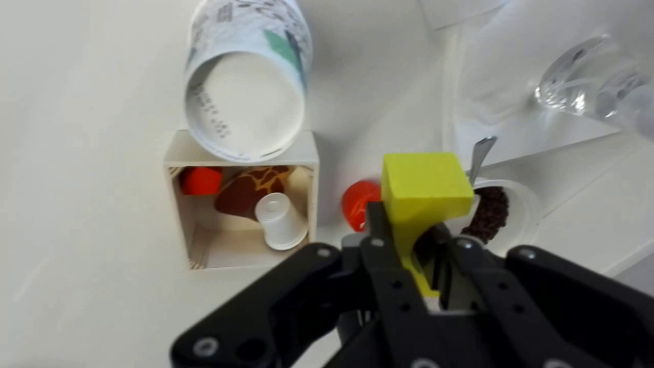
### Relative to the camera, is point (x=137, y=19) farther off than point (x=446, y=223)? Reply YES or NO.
YES

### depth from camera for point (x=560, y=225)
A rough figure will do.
About 52 cm

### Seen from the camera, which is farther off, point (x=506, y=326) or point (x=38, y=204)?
Point (x=38, y=204)

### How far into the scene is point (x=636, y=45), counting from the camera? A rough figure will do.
About 38 cm

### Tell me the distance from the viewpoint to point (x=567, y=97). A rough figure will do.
About 36 cm

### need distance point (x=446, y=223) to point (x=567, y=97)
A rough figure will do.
About 30 cm

